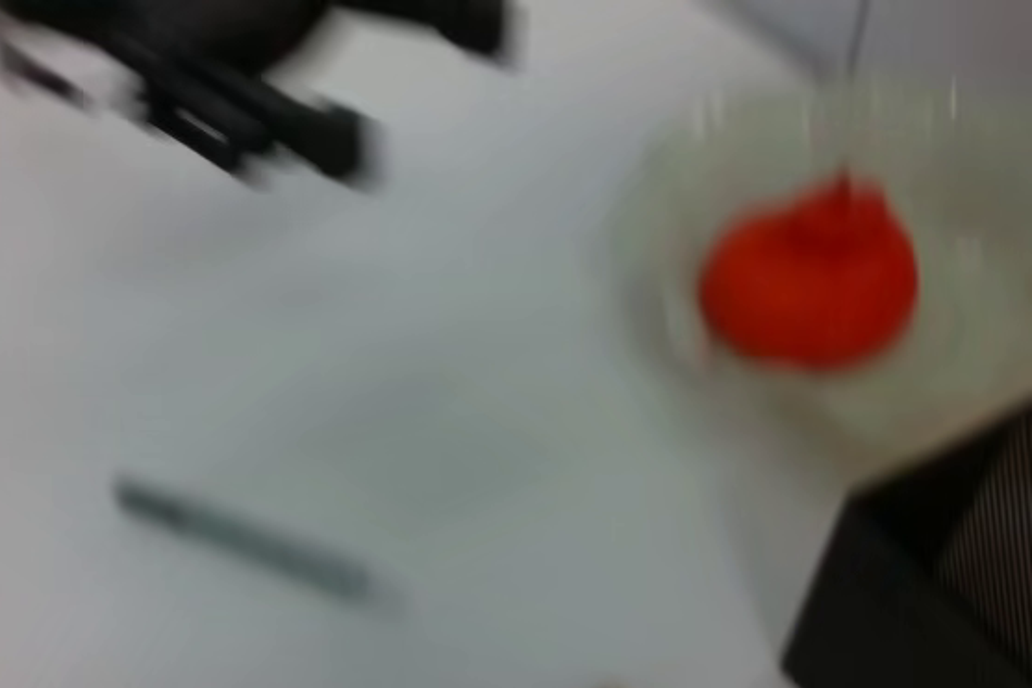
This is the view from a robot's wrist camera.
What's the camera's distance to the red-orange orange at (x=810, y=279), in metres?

Somewhere near 0.455 m.

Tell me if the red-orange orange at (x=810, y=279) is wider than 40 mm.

yep

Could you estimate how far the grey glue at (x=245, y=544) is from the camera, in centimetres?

Estimated at 45.3 cm.

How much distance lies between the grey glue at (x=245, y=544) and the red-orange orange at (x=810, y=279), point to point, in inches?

About 9.9 in apart.

